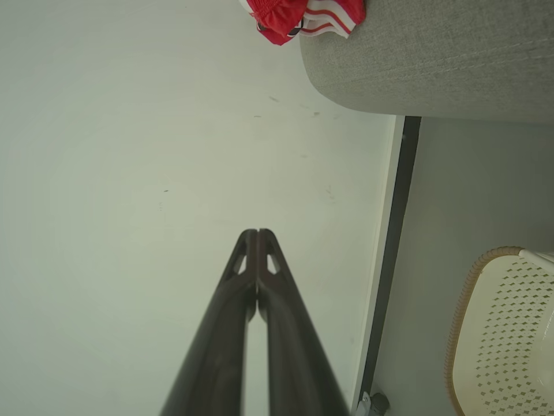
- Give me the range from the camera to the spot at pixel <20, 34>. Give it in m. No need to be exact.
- 0.48 meters
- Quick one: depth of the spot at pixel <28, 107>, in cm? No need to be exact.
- 52 centimeters
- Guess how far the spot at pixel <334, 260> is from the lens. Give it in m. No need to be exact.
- 0.74 meters
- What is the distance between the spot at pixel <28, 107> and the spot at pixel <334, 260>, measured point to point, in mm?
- 753 millimeters
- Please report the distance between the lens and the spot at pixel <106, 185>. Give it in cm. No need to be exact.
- 60 centimeters
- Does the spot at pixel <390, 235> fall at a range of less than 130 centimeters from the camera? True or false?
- true
